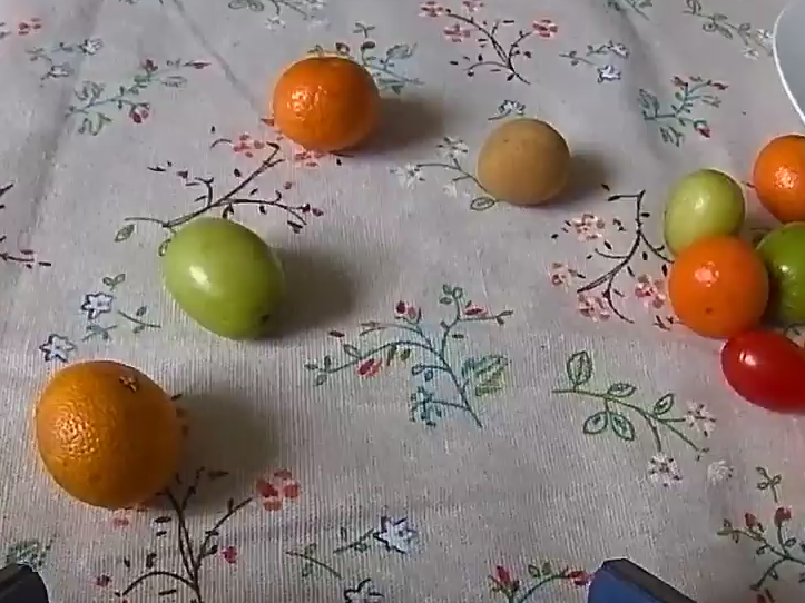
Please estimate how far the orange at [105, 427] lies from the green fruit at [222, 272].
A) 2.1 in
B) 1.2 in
A

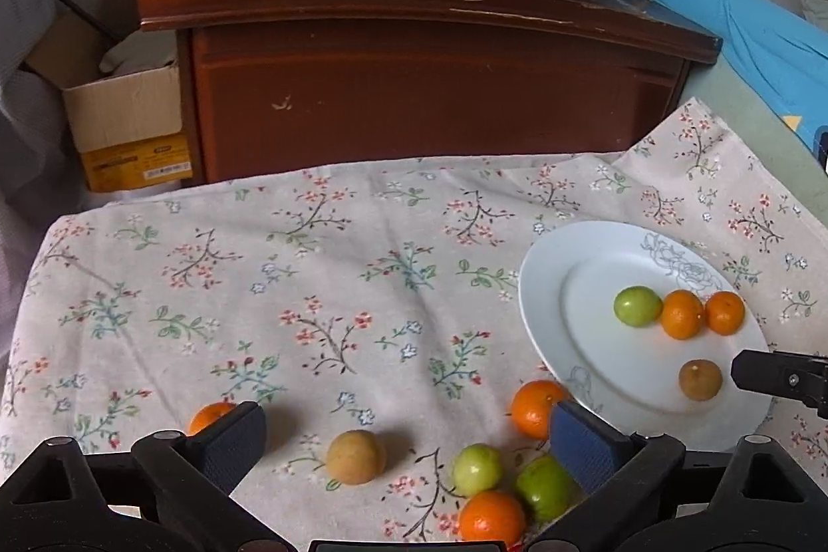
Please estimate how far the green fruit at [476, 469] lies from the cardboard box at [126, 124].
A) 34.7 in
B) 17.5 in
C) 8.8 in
B

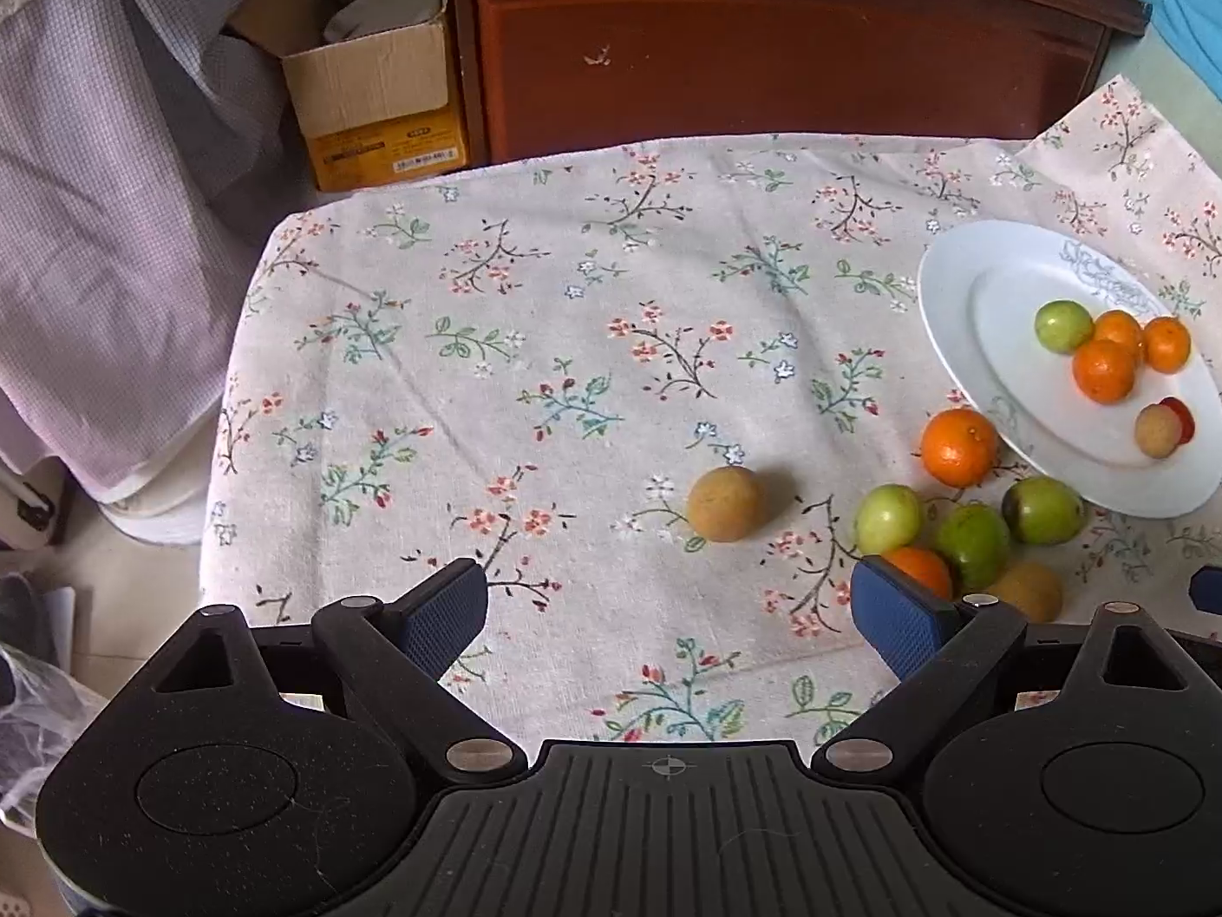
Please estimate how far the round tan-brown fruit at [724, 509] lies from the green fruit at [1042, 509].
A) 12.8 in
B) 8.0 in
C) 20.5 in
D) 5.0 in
D

